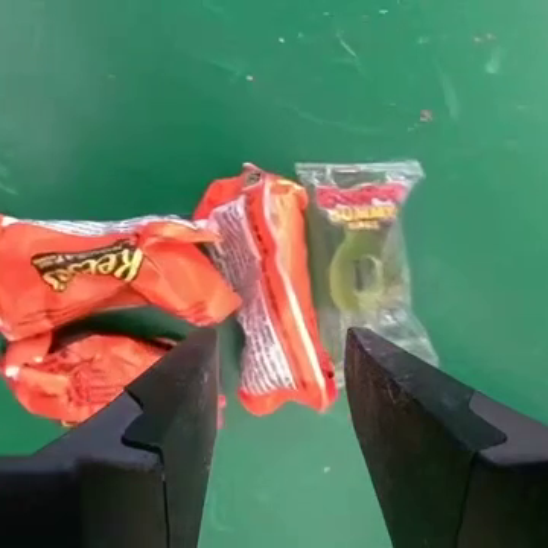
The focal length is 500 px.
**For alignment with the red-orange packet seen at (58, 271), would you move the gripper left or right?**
left

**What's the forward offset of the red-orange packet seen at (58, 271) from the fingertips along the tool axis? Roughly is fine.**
0.03 meters

